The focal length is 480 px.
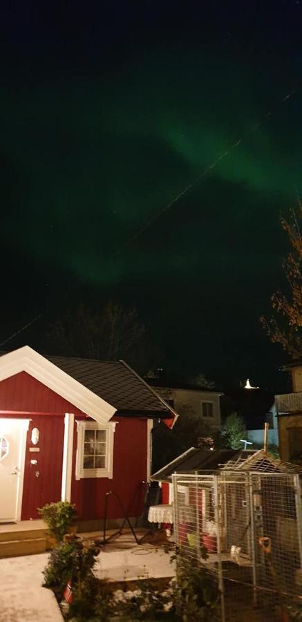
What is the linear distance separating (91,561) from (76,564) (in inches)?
11.2

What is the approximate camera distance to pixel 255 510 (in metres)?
7.11

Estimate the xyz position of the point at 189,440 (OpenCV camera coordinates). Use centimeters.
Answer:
(197, 673, 2477)

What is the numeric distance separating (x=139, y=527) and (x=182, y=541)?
4185 mm

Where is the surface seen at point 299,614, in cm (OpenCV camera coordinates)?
(146, 297, 468)

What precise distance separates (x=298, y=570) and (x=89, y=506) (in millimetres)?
5932

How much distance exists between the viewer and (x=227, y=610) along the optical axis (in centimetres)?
620

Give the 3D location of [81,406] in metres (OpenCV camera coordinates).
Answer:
(-1.59, 2.16, 10.84)

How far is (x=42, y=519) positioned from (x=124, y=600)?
4114mm

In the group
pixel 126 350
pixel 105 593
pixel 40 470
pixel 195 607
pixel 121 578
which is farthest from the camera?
pixel 126 350

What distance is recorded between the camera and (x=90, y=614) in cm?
568

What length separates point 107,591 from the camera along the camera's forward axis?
639 centimetres

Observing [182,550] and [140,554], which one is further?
[140,554]

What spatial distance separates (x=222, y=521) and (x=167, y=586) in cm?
160

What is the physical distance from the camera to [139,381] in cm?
1473

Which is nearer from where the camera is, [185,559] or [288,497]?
[185,559]

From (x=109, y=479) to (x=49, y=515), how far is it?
254 centimetres

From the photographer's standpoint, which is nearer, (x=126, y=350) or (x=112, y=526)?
(x=112, y=526)

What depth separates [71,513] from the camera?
9.37m

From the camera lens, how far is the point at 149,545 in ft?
32.4

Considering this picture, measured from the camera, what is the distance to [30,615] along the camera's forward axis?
605 cm

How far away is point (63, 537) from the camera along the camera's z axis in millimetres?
7816

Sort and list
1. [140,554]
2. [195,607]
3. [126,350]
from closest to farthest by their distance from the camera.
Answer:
[195,607]
[140,554]
[126,350]
